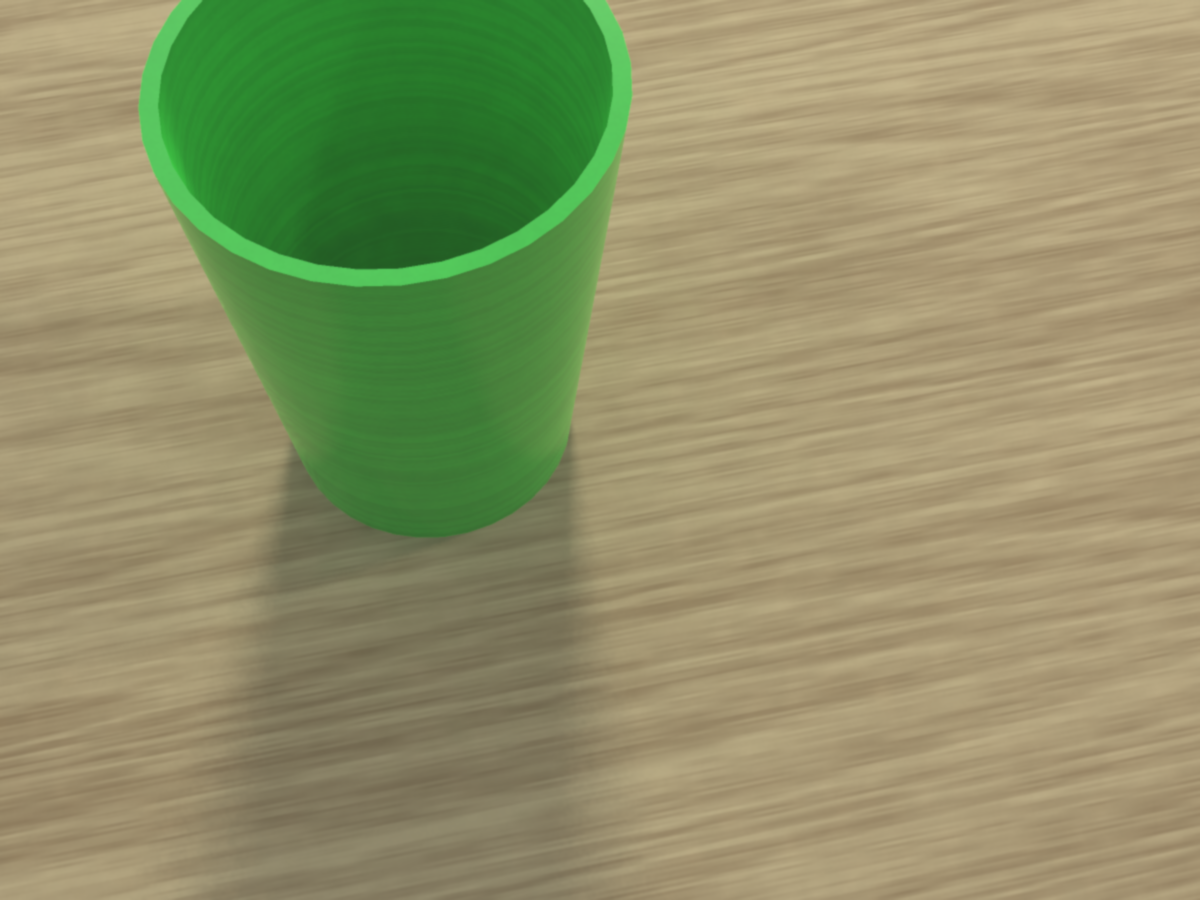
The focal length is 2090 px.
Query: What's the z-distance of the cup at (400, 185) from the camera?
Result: 38.9 cm.
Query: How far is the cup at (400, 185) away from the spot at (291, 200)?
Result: 2.3 cm.
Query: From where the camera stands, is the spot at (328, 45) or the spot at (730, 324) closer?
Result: The spot at (328, 45).
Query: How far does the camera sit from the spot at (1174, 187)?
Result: 43.5 cm.
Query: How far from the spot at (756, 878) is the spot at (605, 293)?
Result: 12.6 cm.
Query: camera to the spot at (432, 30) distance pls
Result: 36.0 cm.
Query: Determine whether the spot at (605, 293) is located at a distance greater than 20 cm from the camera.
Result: Yes.
